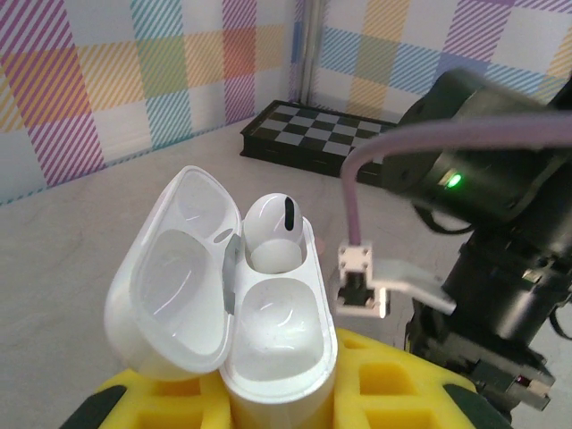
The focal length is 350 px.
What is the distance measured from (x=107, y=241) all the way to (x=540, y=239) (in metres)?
0.41

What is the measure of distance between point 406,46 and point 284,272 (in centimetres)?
76.0

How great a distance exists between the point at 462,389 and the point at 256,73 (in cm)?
76.5

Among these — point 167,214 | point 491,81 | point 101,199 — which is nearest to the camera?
point 167,214

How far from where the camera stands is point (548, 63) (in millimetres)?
576

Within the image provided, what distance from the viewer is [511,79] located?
2.019ft

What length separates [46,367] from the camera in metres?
0.28

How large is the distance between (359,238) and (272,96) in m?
0.67

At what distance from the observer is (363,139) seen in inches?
23.55

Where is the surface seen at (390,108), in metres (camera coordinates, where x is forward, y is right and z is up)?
(0.777, 0.243, 0.238)

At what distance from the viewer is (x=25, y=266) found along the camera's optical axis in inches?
14.42

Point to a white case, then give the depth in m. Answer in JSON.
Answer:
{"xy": [268, 349], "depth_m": 0.062}

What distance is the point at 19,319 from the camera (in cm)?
31.6

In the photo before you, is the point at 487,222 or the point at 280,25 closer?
the point at 487,222

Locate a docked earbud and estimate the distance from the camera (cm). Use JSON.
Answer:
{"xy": [273, 234], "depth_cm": 8.3}

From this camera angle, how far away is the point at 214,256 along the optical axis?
0.07m

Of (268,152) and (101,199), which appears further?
(268,152)

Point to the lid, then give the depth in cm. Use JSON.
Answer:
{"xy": [174, 268], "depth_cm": 6.3}

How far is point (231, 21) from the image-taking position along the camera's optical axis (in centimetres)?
63.8

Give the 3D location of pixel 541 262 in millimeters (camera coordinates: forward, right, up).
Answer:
(187, 140, -25)
